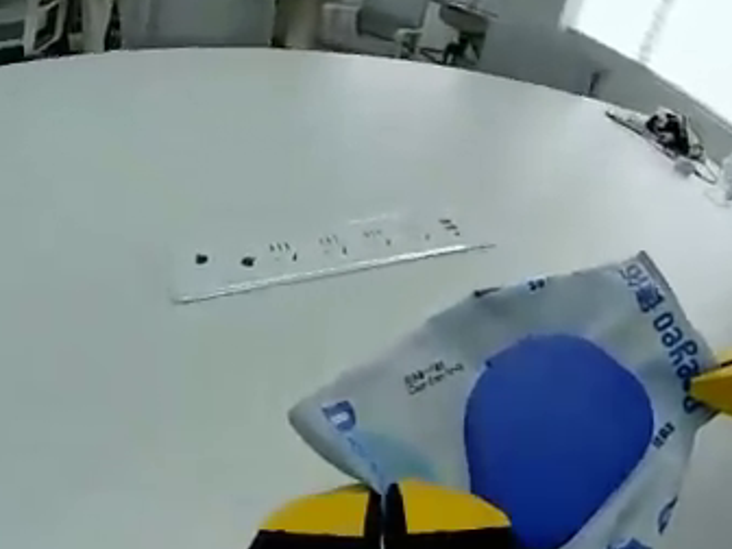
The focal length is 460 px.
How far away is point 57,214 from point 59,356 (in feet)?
0.477

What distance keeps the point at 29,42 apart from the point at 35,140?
2.170 m

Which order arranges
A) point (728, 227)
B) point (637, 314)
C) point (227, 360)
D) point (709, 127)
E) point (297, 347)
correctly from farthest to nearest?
1. point (709, 127)
2. point (728, 227)
3. point (297, 347)
4. point (227, 360)
5. point (637, 314)

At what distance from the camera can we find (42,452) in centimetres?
17.5

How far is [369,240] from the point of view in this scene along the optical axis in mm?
376

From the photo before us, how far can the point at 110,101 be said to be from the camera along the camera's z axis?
47.3 centimetres

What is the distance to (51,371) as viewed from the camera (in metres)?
0.210

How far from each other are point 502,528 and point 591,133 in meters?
1.029

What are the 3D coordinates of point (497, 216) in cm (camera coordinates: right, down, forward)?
(13.8, -6.1, 46.7)

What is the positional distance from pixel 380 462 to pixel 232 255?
235 millimetres

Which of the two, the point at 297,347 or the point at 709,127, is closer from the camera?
the point at 297,347

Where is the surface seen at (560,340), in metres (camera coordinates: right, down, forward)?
(0.081, 0.027, 0.177)

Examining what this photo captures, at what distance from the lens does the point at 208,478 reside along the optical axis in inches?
7.72

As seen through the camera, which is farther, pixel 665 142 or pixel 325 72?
pixel 665 142

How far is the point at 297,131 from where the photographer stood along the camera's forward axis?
0.503m

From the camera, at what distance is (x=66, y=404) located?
0.199 meters

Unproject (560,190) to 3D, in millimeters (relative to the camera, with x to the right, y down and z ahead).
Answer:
(264, -115, 578)

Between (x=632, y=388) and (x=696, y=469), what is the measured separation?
18.3 cm

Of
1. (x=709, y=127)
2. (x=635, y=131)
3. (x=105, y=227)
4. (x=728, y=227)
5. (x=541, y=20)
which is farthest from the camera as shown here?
(x=541, y=20)

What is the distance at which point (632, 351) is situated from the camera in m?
0.186

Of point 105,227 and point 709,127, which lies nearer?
point 105,227

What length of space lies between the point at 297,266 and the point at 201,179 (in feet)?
0.453

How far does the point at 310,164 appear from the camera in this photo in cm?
44.9
